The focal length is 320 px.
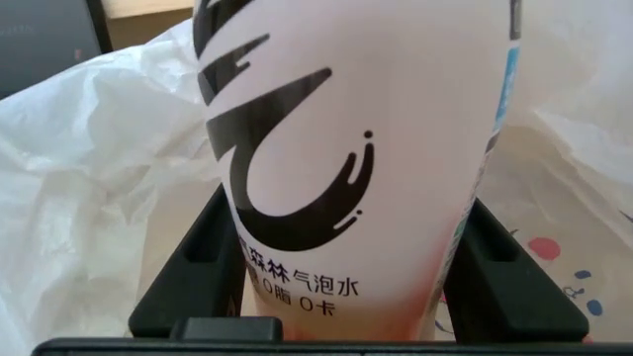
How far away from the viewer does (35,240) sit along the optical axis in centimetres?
9.5

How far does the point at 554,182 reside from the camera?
0.172 meters

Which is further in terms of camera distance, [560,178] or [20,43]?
[20,43]

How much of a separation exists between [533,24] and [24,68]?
0.367 metres

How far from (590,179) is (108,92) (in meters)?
0.217

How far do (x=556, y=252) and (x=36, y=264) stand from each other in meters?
0.252

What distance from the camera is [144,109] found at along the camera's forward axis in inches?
5.43

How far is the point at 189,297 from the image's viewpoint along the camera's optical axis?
0.231 feet

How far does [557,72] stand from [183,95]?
15.7cm

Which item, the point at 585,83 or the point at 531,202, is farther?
the point at 531,202

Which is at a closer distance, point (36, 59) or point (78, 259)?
point (78, 259)

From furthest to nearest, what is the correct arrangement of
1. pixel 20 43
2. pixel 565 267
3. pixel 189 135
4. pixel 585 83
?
pixel 20 43 > pixel 565 267 > pixel 189 135 > pixel 585 83

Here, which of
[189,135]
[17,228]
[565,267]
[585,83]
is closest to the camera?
[17,228]

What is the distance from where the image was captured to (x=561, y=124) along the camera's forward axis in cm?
14.4

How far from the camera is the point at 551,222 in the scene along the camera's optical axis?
0.197 m

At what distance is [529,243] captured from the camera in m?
0.208

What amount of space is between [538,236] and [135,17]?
34.7 centimetres

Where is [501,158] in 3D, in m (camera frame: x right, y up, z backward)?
(0.107, 0.011, -0.186)

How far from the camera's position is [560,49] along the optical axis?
0.401 ft

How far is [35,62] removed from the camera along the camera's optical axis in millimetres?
274

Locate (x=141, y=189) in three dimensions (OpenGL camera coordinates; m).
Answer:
(-0.079, -0.005, -0.146)

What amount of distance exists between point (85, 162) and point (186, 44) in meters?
0.065

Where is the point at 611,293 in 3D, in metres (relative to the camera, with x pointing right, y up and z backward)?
(0.159, -0.063, -0.174)
